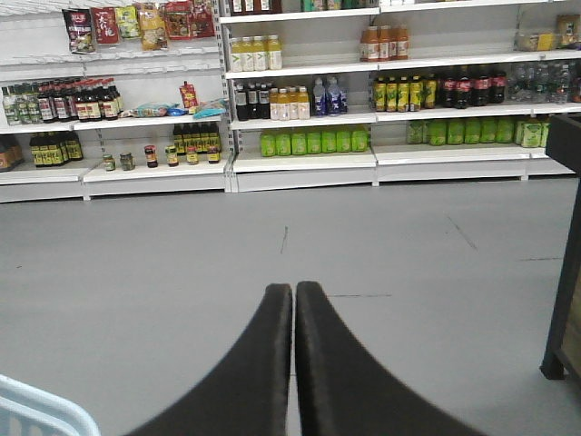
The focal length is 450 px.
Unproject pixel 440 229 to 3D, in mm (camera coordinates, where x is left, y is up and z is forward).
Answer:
(-751, -129, 2215)

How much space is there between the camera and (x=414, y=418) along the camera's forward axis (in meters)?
0.068

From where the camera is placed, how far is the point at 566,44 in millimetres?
2728

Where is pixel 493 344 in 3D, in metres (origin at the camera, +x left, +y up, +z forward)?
(-0.666, -0.460, 1.466)

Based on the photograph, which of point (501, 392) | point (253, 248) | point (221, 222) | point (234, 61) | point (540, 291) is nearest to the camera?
point (501, 392)

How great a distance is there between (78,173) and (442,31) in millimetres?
2521

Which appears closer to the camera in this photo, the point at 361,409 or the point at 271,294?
the point at 361,409

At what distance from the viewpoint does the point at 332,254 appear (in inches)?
82.32

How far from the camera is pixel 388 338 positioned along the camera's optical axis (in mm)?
1106

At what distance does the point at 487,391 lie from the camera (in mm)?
1292

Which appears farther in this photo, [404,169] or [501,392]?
[404,169]

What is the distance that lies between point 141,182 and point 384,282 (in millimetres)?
1802

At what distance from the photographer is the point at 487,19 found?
2.759 meters

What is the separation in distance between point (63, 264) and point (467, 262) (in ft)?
6.150

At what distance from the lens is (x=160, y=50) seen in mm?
2888

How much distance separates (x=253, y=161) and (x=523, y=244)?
1658 millimetres

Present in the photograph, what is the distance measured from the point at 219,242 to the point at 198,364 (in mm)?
872

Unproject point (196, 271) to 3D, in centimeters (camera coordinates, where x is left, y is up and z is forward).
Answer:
(41.5, -30.8, 203.3)

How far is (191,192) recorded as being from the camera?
2936 millimetres

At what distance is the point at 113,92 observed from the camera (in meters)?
2.832

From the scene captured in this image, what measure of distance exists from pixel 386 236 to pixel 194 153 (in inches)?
56.88

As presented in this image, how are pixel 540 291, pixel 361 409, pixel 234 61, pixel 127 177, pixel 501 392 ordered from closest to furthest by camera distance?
pixel 361 409, pixel 501 392, pixel 540 291, pixel 234 61, pixel 127 177

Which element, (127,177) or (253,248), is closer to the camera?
(253,248)
